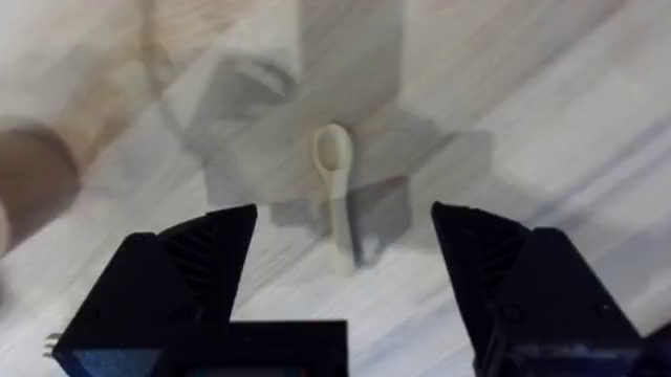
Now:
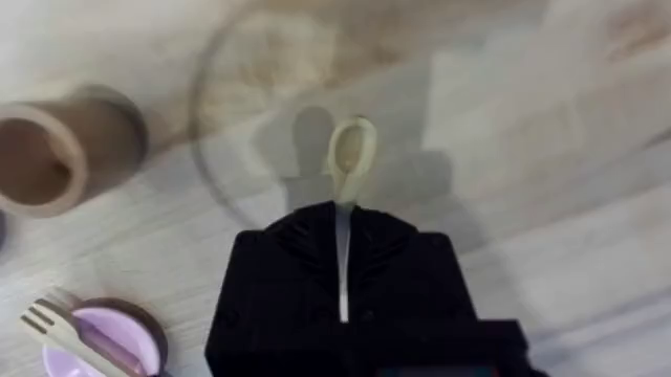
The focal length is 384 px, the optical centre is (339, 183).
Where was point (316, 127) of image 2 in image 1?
[227, 77]
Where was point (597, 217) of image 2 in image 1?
[567, 60]
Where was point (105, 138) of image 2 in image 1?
[15, 168]
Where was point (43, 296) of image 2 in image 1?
[59, 330]
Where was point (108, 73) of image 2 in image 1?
[0, 103]
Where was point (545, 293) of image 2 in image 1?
[538, 162]
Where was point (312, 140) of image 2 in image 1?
[230, 93]
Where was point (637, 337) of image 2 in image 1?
[654, 173]
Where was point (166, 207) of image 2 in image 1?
[123, 213]
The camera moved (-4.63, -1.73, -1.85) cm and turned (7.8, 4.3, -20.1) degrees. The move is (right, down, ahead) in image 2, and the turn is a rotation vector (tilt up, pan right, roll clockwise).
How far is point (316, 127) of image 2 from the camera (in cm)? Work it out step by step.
Same point in image 1: (227, 77)
Lens distortion: small
With the camera's turn undone = (227, 77) rotated by (-7.8, -4.3, 20.1) degrees = (234, 93)
Shift in x = 234 - 316 = -82 px
Pixels from centre = 234 - 339 = -105 px
Depth = (focal length × move right - pixels from centre × move ahead) / shift = (384 × (-4.63) - (-105) × (-1.85)) / (-82) = (-1777.92 - 194.25) / (-82) = -1972.17 / (-82) = 24.1 cm
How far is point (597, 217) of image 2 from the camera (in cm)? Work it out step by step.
Same point in image 1: (567, 60)
Lens distortion: small
With the camera's turn undone = (567, 60) rotated by (-7.8, -4.3, 20.1) degrees = (544, 193)
Shift in x = 544 - 597 = -53 px
Pixels from centre = 544 - 339 = 205 px
Depth = (focal length × move right - pixels from centre × move ahead) / shift = (384 × (-4.63) - 205 × (-1.85)) / (-53) = (-1777.92 - (-379.25)) / (-53) = -1398.67 / (-53) = 26.4 cm
